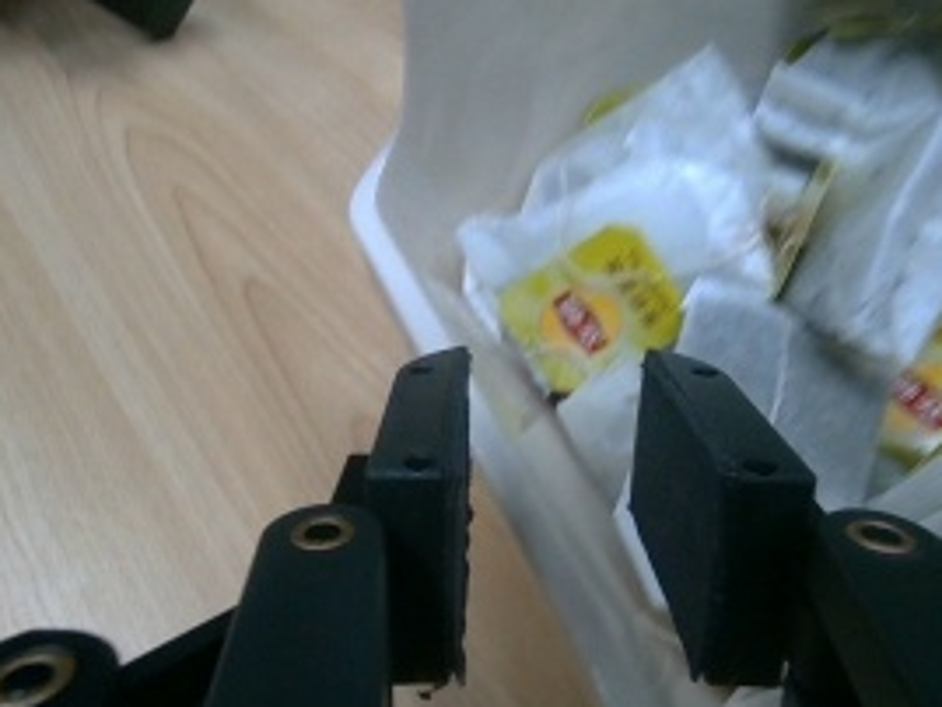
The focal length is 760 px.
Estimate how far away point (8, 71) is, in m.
0.280
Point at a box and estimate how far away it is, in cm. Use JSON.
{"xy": [534, 33], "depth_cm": 15.9}
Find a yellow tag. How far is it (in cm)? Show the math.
Location: (590, 313)
Edge pixels: (528, 351), (663, 270)
Size in pixels = √((663 - 528)² + (351 - 270)²) = 157 px
True size ≈ 2.9 cm
Depth = focal length × true size / size in pixels = 760 × 2.9 / 157 = 14.0 cm
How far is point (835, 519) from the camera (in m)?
0.071
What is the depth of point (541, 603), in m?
0.166
